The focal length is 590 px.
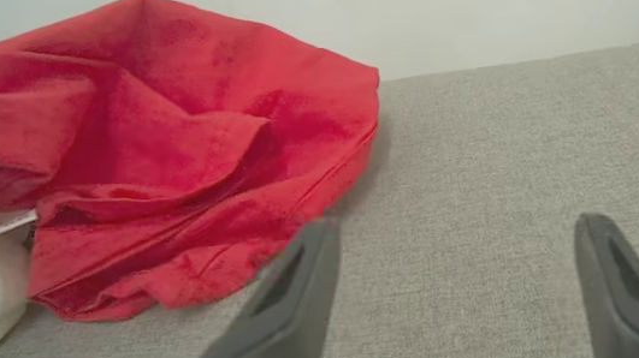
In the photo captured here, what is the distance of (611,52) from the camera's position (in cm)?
41.4

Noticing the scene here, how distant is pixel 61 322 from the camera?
0.909ft

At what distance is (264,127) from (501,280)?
0.13 meters

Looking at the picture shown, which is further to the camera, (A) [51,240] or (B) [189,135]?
(B) [189,135]

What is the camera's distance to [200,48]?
330 millimetres

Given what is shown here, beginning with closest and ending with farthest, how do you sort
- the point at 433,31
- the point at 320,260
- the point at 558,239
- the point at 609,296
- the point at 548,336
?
the point at 609,296 → the point at 320,260 → the point at 548,336 → the point at 558,239 → the point at 433,31

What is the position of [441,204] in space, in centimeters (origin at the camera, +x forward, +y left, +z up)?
(27.8, -5.7, -1.2)

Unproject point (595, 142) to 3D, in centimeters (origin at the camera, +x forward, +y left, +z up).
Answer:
(29.3, -14.4, 2.1)

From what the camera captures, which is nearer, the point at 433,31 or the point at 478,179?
the point at 478,179

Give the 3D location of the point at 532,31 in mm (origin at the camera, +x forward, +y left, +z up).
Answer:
(579, -213, 152)

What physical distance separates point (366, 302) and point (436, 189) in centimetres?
7.9

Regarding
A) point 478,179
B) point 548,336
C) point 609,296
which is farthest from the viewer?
point 478,179

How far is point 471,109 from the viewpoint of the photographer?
1.196ft

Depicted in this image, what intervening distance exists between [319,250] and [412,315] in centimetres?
13.1

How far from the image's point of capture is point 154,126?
11.76 inches

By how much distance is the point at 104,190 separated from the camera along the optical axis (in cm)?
27.2

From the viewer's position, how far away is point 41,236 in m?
0.26

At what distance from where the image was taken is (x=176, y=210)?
0.893ft

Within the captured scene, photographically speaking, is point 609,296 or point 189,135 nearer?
point 609,296

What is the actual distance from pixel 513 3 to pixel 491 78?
0.667ft

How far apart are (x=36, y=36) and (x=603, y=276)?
0.28m

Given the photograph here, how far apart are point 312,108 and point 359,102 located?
24 millimetres

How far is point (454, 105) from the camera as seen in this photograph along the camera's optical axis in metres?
0.38
